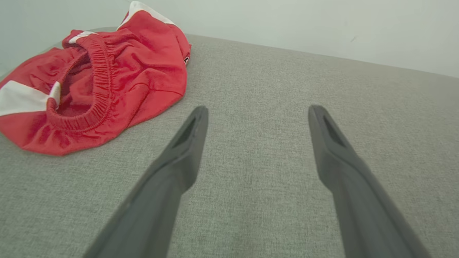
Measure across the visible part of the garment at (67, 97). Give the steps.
Actual size ≈ 23.1 cm
Opposite edges: (2, 132), (184, 35)
Size in the image = √((184 - 2)² + (132 - 35)²) = 206 px
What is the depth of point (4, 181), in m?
0.182
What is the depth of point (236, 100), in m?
0.290
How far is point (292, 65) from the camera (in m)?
0.402
